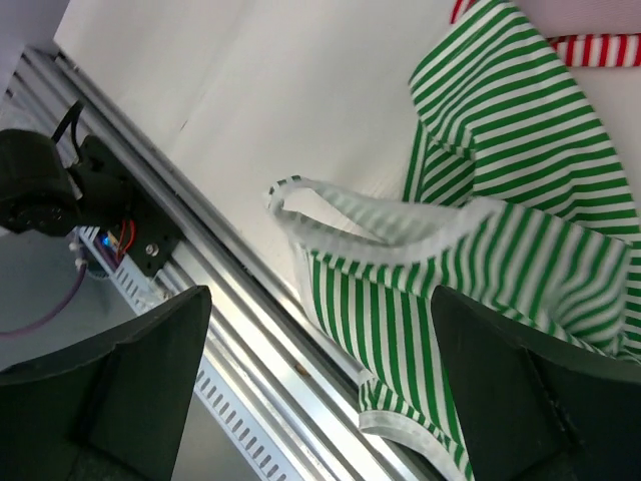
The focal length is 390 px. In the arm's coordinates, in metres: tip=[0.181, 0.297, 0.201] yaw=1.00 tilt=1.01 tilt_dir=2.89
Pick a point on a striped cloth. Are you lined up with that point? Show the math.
Striped cloth: pixel (606, 49)
Spot straight below the gripper: (403, 284)
Error right in the image ≈ 0.125 m
Error up in the image ≈ 0.153 m
Image right, in the arm's axes = (cos(yaw), sin(yaw)) = (cos(1.00), sin(1.00)) = (0.540, 0.841)
Image up, in the arm's axes = (-sin(yaw), cos(yaw)) = (-0.841, 0.540)
Move = error right × image right + error up × image up = 0.125 × (0.540, 0.841) + 0.153 × (-0.841, 0.540) = (-0.061, 0.188) m
Goal = tip + move = (0.181, 0.297) + (-0.061, 0.188) = (0.120, 0.485) m
Distance to move = √((-0.061)² + 0.188²) = 0.198 m
Lined up (within 0.02 m)? 0.198 ≥ 0.02, so no
